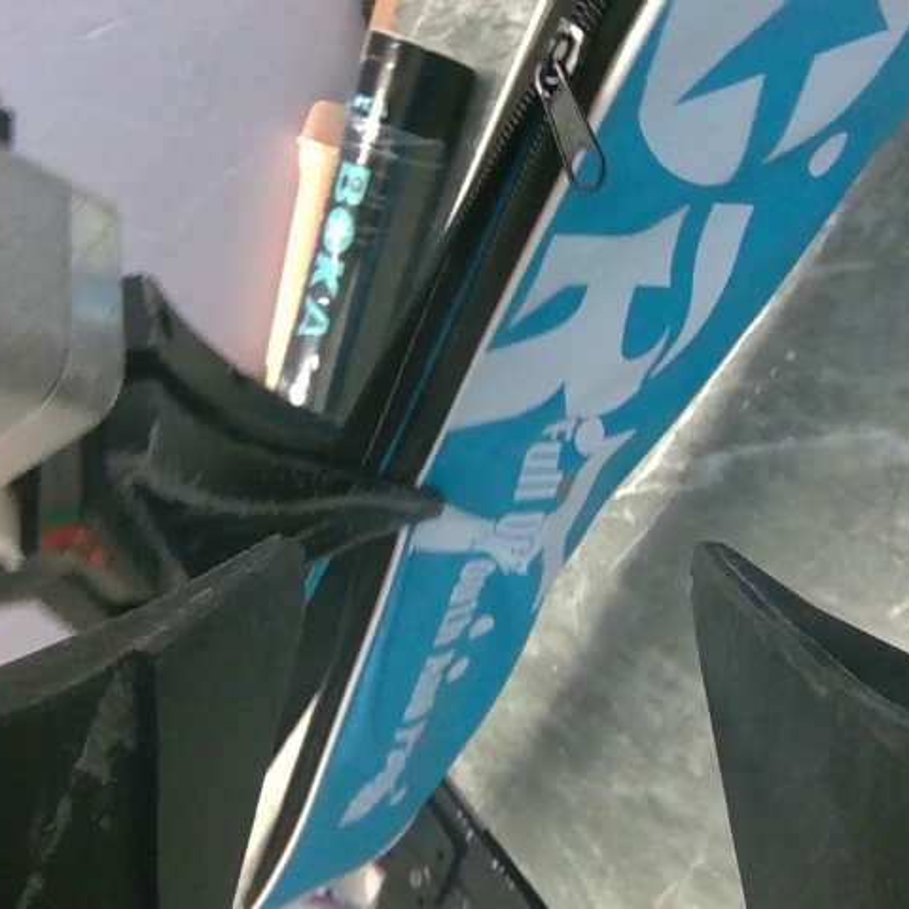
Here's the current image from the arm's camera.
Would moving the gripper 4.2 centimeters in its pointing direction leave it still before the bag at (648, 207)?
yes
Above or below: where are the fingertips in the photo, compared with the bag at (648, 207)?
below
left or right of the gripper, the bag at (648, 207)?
right
